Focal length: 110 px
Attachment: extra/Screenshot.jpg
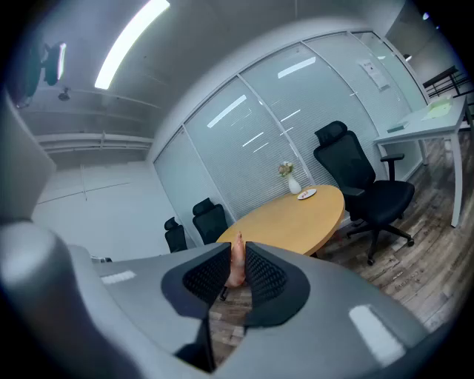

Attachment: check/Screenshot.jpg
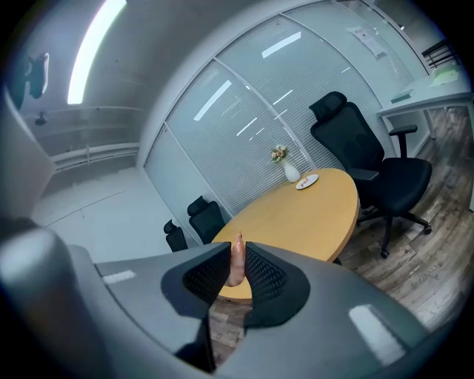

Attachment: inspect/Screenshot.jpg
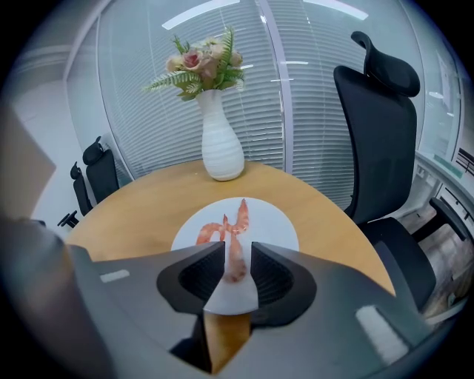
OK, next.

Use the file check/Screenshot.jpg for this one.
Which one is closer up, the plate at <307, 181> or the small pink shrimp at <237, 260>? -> The small pink shrimp
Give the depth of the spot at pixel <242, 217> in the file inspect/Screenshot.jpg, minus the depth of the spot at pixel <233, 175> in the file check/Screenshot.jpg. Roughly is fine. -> -1.1m
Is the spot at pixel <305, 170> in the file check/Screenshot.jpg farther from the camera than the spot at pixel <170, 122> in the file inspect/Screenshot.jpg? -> Yes
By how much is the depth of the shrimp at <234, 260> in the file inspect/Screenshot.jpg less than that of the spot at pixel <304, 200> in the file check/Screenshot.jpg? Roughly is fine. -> 0.4m
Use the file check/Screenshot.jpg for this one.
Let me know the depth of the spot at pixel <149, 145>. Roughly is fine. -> 1.6m
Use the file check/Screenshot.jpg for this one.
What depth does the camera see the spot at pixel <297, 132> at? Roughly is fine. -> 0.9m
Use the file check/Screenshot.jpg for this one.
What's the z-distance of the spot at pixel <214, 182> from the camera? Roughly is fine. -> 1.4m
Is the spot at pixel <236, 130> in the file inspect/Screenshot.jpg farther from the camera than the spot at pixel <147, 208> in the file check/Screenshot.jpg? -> No
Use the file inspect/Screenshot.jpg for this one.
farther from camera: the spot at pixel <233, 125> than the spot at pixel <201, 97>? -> Yes
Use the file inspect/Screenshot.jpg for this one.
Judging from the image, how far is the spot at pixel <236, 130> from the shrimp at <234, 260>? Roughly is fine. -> 0.5m
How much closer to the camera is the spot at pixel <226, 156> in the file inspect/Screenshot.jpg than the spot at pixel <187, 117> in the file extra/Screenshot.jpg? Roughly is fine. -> 1.2m
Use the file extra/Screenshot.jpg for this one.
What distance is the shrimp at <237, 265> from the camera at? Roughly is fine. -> 0.1m
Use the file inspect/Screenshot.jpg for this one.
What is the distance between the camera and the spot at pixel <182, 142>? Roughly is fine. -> 0.5m
